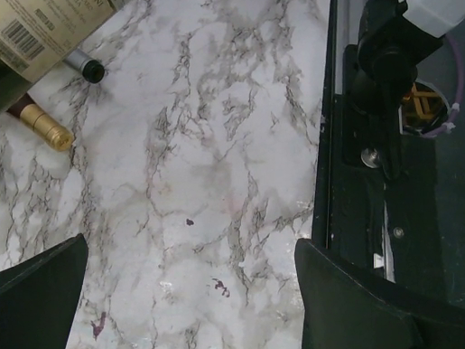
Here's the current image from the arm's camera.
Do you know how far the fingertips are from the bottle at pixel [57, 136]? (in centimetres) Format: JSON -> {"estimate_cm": 32.6}
